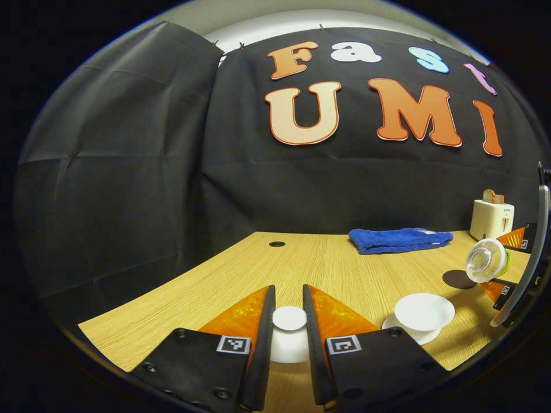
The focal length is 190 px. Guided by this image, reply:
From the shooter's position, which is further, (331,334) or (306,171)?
(306,171)

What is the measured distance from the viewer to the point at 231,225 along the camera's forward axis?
2.899 ft

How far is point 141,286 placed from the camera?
46.9 centimetres

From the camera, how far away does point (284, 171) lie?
755 mm

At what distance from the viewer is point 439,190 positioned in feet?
1.625

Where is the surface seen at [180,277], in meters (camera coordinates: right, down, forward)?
(-0.226, 0.186, 0.361)

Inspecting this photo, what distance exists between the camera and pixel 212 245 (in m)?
0.895

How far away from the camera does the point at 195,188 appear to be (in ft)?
2.591

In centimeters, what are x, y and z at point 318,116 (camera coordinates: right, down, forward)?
(17.3, -42.4, 66.2)

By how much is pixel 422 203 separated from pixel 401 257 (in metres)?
0.283

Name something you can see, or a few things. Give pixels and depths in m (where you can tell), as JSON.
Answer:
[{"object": "open white teacup", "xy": [424, 311]}, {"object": "bottle", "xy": [486, 259]}, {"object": "dark round coaster", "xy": [458, 280]}, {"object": "table", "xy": [239, 276], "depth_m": 0.400}, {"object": "cream toaster", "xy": [491, 218]}, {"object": "white teacup lid", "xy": [288, 318], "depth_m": 0.096}]

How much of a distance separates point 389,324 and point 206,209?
86.5 centimetres

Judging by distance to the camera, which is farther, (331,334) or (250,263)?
(250,263)

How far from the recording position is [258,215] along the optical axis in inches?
33.00

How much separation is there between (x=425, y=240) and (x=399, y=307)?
1.458 ft

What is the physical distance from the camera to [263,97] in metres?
0.744

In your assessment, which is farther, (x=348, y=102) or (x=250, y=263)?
(x=348, y=102)

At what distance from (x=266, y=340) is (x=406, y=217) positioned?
722mm
